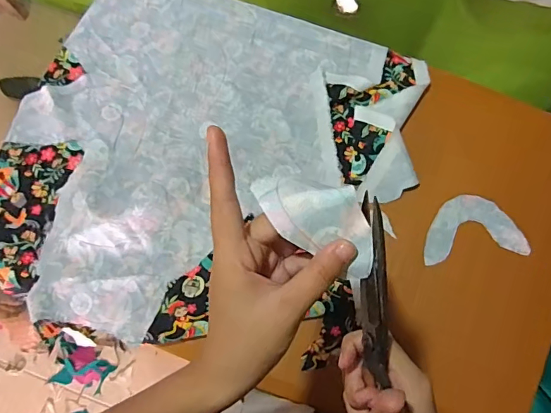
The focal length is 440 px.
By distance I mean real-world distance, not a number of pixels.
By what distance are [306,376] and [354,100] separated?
0.370 meters

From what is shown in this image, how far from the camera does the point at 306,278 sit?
249 millimetres

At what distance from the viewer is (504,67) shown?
90.3 cm

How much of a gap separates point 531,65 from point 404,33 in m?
0.272

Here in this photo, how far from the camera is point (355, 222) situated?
0.255 metres

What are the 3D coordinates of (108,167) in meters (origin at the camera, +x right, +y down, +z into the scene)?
(-0.214, -0.051, 0.612)

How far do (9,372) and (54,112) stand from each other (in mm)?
930

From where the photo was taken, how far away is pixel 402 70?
0.622 metres

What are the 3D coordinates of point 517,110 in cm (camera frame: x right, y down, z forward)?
(32.7, -13.0, 57.2)

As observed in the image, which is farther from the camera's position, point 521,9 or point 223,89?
point 521,9

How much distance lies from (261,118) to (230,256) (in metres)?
0.381

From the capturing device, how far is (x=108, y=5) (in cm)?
68.3

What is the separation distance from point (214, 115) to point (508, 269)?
0.438 meters

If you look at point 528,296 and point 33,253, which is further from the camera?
point 33,253

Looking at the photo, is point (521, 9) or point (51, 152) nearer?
point (51, 152)

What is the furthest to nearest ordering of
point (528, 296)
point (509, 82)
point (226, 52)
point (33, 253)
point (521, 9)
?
point (509, 82) > point (521, 9) > point (226, 52) > point (33, 253) > point (528, 296)

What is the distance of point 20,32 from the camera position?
158.5cm

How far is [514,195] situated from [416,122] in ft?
0.540

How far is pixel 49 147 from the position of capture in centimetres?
63.1

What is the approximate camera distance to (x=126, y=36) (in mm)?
666

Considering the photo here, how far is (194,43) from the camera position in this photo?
660mm

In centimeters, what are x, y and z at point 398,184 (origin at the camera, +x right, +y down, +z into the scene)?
(16.4, -2.9, 57.4)

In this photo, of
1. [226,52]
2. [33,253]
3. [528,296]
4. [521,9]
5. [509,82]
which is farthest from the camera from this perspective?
[509,82]
